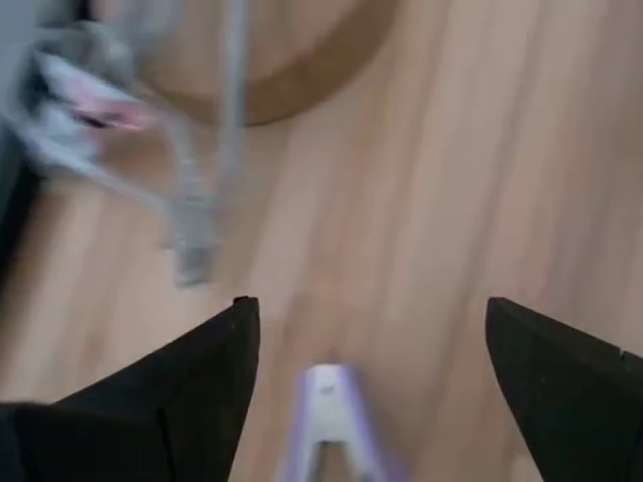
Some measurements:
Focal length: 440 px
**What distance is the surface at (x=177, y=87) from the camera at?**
~7.1 in.

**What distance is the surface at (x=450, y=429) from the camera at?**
~6.1 in.

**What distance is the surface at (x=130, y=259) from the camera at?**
~8.3 in.

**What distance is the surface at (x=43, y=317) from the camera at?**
~8.7 in.

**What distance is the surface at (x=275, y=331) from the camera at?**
~7.2 in.

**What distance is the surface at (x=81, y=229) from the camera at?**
~8.8 in.

